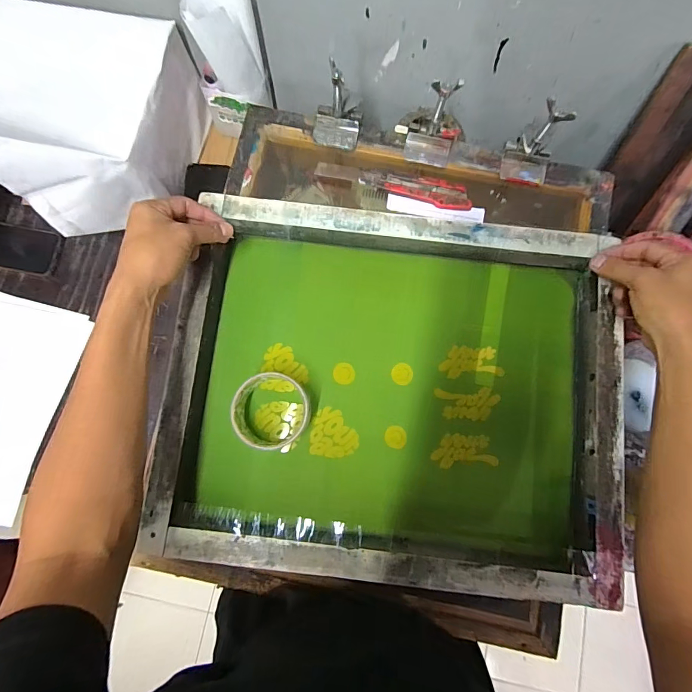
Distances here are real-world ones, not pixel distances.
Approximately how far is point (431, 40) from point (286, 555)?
25.87 inches

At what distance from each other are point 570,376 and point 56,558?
0.528 metres

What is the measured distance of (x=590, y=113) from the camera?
1.865ft

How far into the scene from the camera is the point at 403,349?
0.484 metres

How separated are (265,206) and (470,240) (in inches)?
9.73

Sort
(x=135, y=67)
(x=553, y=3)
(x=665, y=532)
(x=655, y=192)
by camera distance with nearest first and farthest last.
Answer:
(x=665, y=532), (x=553, y=3), (x=655, y=192), (x=135, y=67)

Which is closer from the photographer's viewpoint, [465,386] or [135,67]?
[465,386]

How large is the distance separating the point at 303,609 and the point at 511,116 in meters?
0.728

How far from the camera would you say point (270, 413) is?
0.467m

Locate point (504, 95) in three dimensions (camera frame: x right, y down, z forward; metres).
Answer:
(0.232, -0.367, 0.570)

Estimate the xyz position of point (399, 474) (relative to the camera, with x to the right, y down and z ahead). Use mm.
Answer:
(63, 151, 455)

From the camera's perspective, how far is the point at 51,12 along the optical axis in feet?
1.969

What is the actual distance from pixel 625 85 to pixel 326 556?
698 mm

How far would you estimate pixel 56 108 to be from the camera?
0.628 meters

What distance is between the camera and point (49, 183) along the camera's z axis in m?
0.505

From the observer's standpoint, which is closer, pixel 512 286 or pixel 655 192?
pixel 512 286

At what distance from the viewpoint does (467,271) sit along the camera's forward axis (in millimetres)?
492

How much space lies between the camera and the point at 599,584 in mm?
398

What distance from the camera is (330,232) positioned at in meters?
0.467

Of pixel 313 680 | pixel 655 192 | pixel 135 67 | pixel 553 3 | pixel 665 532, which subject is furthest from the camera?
pixel 135 67

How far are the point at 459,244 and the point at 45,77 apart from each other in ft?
2.277

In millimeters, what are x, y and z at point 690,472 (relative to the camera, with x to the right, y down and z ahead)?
(289, 106, 326)
